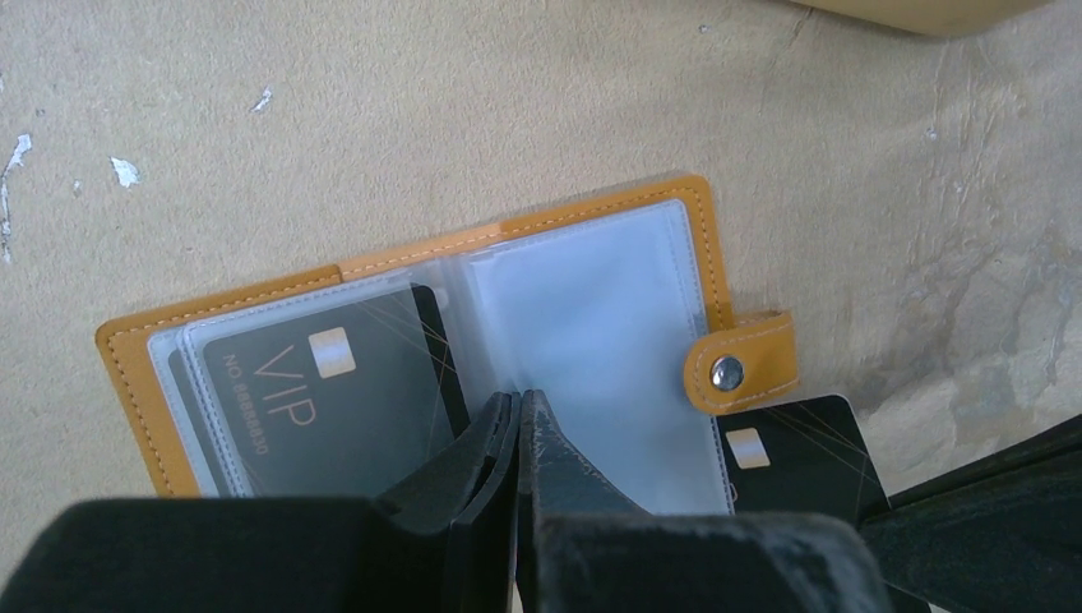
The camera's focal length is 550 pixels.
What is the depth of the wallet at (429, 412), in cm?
14.5
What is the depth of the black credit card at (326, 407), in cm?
14.3
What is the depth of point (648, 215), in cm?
15.3
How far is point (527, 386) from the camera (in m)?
0.152
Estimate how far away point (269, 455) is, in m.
0.143
